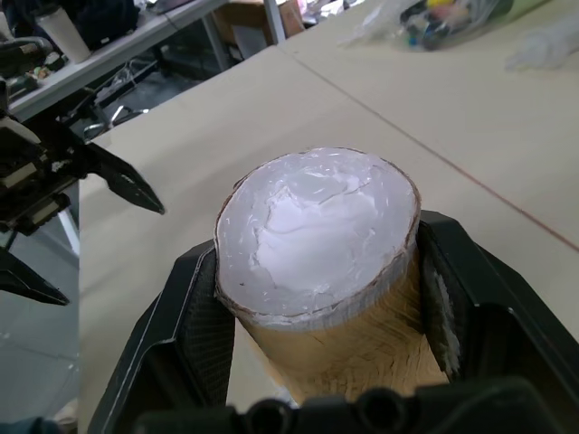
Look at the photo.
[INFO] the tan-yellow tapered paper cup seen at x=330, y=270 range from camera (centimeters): 7
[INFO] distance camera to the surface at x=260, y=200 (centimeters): 9
